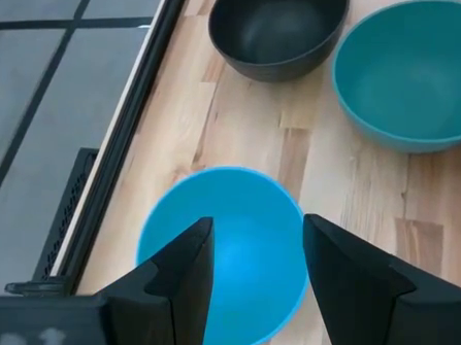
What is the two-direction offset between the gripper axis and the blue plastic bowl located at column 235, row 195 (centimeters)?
0.1 centimeters to the left, then 7.4 centimeters down

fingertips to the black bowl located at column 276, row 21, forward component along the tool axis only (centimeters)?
35.4 centimeters

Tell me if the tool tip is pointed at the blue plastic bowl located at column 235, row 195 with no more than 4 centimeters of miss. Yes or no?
no

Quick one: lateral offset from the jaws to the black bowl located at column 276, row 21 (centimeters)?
5.2 centimeters to the right

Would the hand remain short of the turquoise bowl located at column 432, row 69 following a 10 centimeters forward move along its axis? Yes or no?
yes

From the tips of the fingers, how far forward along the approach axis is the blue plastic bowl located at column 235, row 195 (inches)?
7.7 inches

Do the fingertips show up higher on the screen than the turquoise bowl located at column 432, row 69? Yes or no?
no

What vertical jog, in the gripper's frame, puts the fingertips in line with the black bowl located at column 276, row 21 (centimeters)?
9.1 centimeters up

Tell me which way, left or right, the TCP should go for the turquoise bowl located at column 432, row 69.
right

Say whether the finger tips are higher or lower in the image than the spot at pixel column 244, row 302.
higher

